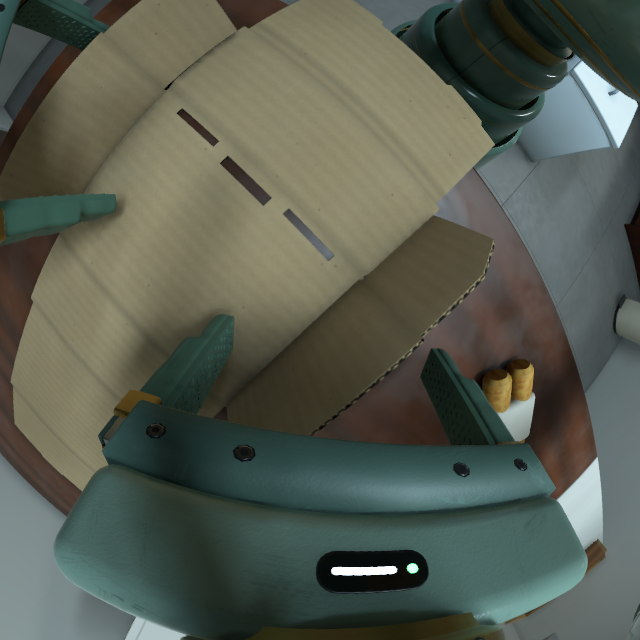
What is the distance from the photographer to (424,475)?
2.18 inches

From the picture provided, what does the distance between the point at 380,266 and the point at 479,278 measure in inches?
2.36

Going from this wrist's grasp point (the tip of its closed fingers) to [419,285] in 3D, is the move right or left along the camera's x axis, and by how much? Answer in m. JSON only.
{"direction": "right", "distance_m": 0.040}

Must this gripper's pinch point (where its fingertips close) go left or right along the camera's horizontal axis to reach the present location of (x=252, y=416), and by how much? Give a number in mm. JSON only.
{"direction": "left", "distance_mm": 45}

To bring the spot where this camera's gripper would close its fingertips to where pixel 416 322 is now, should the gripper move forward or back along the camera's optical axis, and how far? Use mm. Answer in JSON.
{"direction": "back", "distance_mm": 32}

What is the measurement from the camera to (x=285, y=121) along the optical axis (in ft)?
0.444

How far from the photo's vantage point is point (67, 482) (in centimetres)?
20.3

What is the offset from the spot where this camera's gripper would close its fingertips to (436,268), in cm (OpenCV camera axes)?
(4.9, -4.0, -2.2)

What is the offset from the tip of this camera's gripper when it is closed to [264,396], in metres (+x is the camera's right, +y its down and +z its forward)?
(-0.038, 0.028, 0.006)

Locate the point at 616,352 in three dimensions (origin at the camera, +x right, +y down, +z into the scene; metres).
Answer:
(1.989, 0.218, 1.199)

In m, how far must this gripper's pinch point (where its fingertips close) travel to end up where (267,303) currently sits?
0.046

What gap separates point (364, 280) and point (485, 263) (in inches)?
2.68

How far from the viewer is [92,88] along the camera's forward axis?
8.6 centimetres

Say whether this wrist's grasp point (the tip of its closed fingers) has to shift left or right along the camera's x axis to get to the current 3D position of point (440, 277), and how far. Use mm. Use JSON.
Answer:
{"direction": "right", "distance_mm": 49}

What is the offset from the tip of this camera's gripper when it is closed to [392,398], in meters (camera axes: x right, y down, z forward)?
(0.043, 0.039, 0.040)

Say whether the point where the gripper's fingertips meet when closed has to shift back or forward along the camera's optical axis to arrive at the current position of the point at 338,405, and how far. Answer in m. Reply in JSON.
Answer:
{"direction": "back", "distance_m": 0.030}

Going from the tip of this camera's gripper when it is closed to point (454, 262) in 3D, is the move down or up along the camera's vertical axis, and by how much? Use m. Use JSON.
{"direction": "up", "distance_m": 0.042}

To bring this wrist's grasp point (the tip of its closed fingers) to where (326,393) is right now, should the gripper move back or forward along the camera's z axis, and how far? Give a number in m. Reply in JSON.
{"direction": "back", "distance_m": 0.022}

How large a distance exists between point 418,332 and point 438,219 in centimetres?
7.5

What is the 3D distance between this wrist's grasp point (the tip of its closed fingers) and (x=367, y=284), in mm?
40
